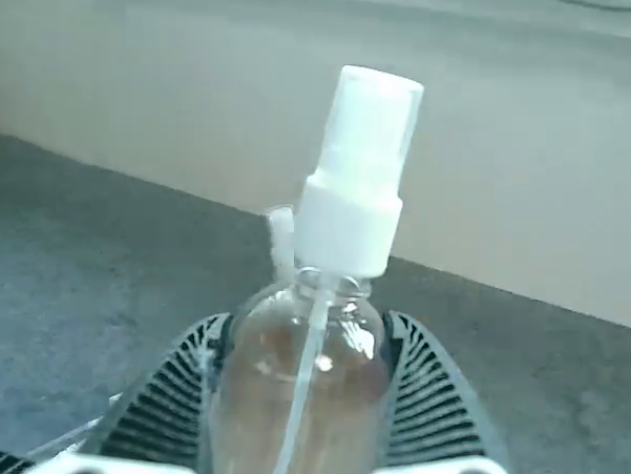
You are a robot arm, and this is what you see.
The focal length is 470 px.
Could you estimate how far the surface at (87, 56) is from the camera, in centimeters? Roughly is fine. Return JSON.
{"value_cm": 54}

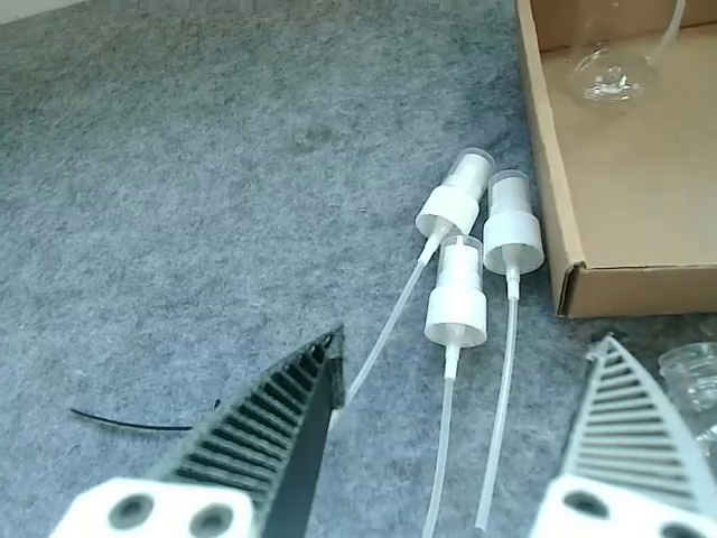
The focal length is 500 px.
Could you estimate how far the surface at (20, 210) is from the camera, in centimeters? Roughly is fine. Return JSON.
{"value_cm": 31}

